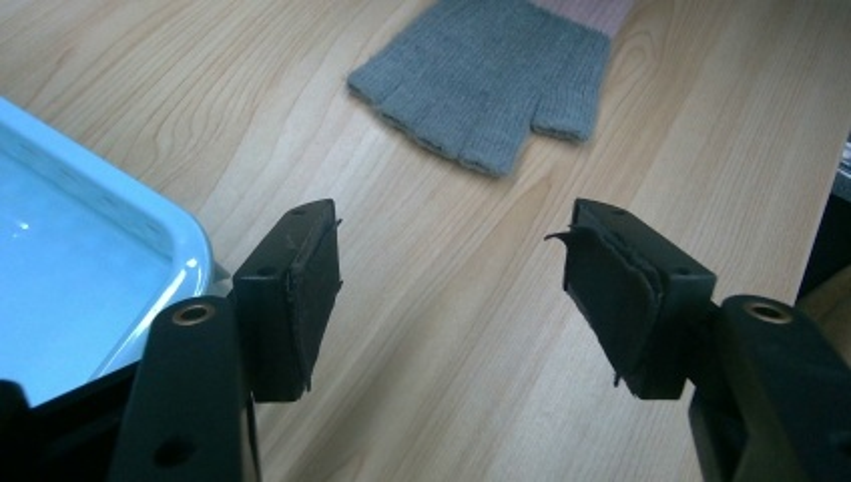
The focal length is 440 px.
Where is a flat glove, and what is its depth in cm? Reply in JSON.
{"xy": [492, 69], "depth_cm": 22.2}
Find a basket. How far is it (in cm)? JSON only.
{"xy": [91, 272], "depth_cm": 17.5}
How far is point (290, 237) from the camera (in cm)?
8.9
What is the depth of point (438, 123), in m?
0.206
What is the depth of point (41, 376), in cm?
16.1
